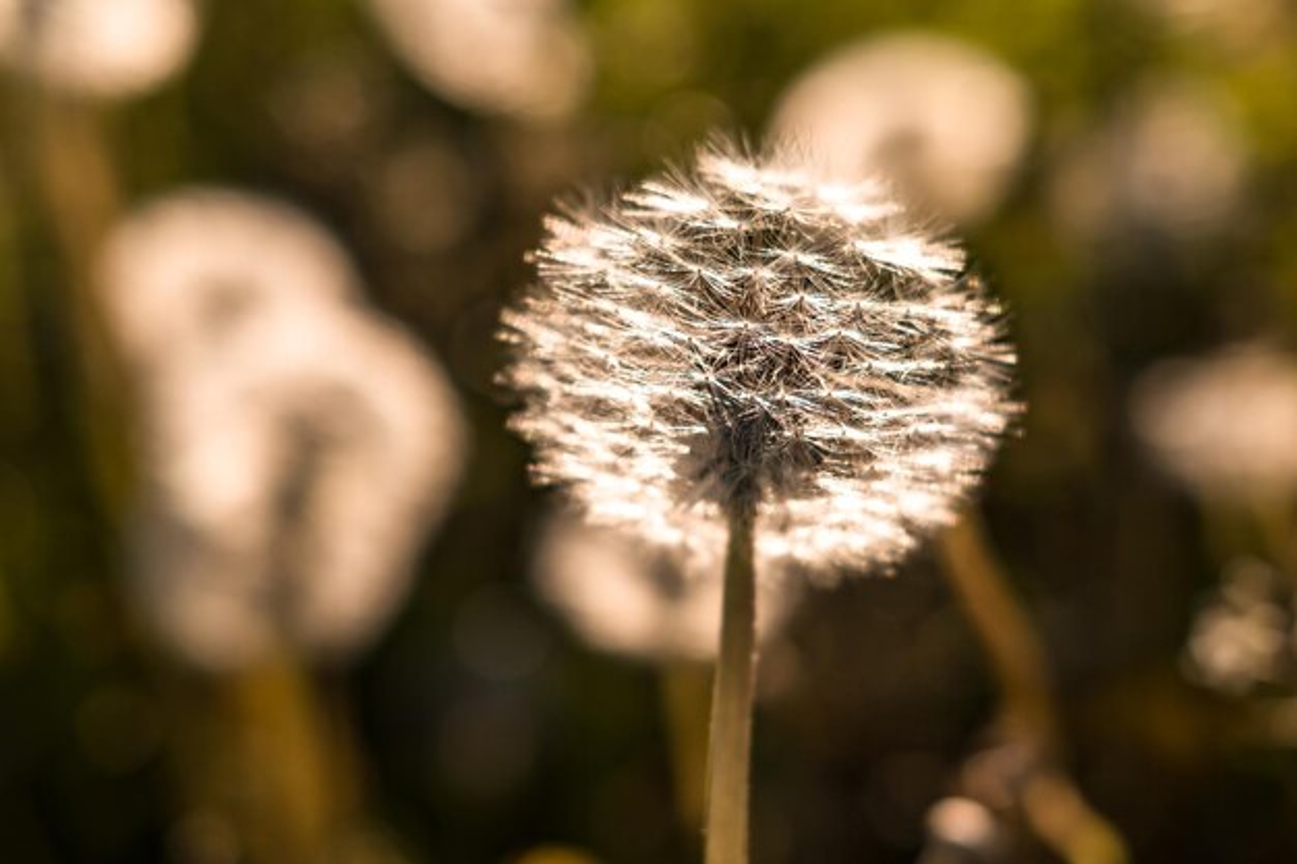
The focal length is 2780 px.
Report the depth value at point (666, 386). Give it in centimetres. It's 24.3 centimetres away.
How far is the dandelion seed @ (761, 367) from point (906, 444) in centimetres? ~1.4 centimetres
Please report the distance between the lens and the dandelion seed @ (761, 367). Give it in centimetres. Depth: 24.3 centimetres.
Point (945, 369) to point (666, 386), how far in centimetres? Looks like 2.5 centimetres.
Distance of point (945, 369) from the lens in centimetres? 24.4 centimetres, roughly.
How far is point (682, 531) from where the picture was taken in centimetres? Point (682, 531) sits about 24.7 centimetres away.
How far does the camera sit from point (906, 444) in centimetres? Close to 24.2 centimetres.
